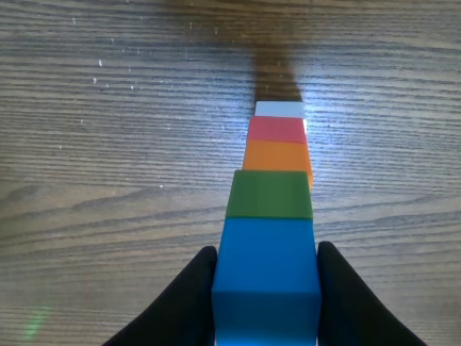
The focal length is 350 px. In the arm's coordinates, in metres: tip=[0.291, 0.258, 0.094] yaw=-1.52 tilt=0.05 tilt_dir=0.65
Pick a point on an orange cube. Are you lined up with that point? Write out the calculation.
Orange cube: at (269, 154)
Where the gripper would land: (261, 264)
Offset right in the picture ≈ 0.001 m
Offset up in the picture ≈ 0.012 m
Picture right, in the arm's axes = (cos(yaw), sin(yaw)) = (cos(-1.52), sin(-1.52)) = (0.051, -0.999)
Picture up, in the arm's axes = (-sin(yaw), cos(yaw)) = (0.999, 0.051)
Move = offset right × picture right + offset up × picture up = 0.001 × (0.051, -0.999) + 0.012 × (0.999, 0.051) = (0.012, 0.000) m
Goal = tip + move = (0.291, 0.258) + (0.012, 0.000) = (0.303, 0.258) m
Distance to move = √(0.012² + 0.000²) = 0.012 m
Lined up (within 0.02 m)? 0.012 < 0.02, so yes
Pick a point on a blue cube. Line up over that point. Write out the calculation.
Blue cube: at (265, 285)
Where the gripper would land: (261, 264)
Offset right in the picture ≈ 0.002 m
Offset up in the picture ≈ 0.012 m (measured in the arm's xy plane; from this camera angle, the point appears below the landing spot)
Picture right, in the arm's axes = (cos(yaw), sin(yaw)) = (cos(-1.52), sin(-1.52)) = (0.051, -0.999)
Picture up, in the arm's axes = (-sin(yaw), cos(yaw)) = (0.999, 0.051)
Move = offset right × picture right + offset up × picture up = 0.002 × (0.051, -0.999) + 0.012 × (0.999, 0.051) = (0.012, -0.001) m
Goal = tip + move = (0.291, 0.258) + (0.012, -0.001) = (0.303, 0.257) m
Distance to move = √(0.012² + (-0.001)²) = 0.012 m
Lined up before moving (within 0.02 m)? 0.012 < 0.02, so yes
